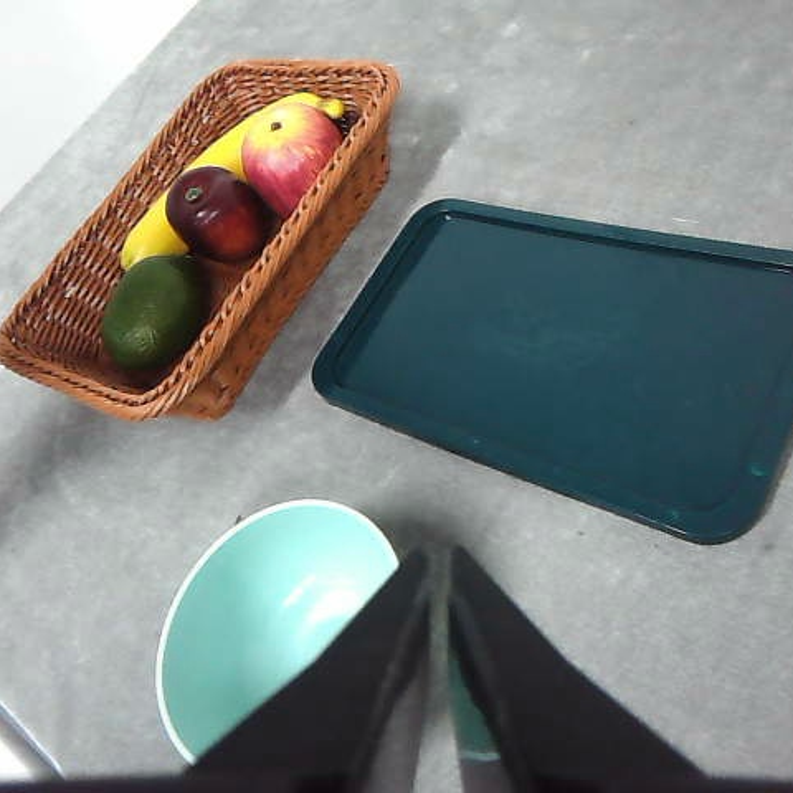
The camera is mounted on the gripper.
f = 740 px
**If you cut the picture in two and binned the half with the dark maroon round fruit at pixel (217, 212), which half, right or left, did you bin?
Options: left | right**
left

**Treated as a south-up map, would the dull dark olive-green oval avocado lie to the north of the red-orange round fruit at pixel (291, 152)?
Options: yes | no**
yes

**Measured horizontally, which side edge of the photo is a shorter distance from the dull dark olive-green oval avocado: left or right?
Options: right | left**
left

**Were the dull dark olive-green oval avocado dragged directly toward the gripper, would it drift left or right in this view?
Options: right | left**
right

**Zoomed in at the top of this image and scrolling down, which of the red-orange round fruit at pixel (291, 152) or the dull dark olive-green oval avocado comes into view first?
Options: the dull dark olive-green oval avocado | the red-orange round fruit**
the red-orange round fruit

